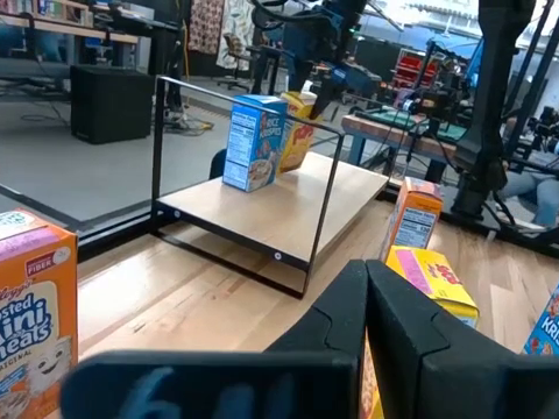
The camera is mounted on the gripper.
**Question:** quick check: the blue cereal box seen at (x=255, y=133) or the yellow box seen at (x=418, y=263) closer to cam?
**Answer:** the yellow box

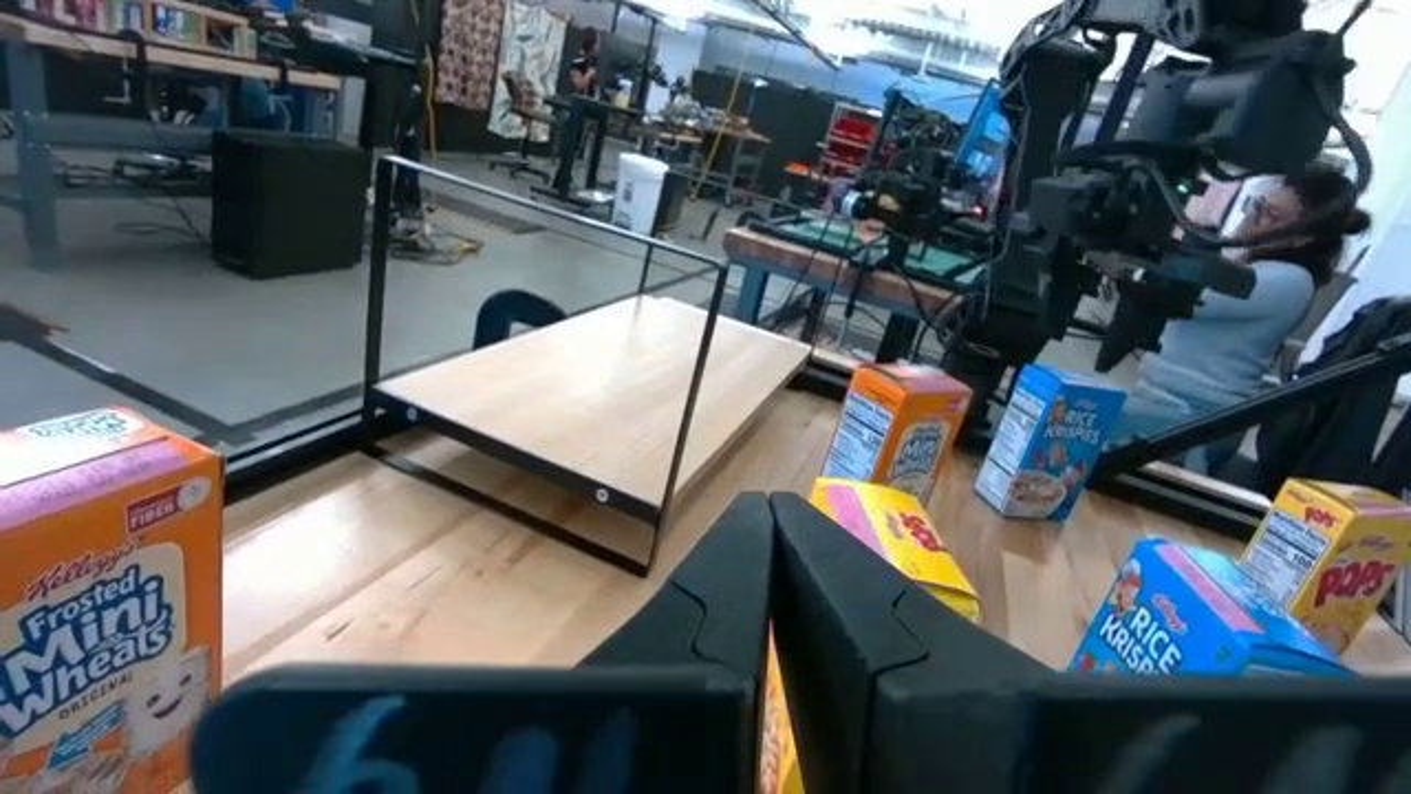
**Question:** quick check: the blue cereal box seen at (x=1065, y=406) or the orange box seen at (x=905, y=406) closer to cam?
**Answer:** the orange box

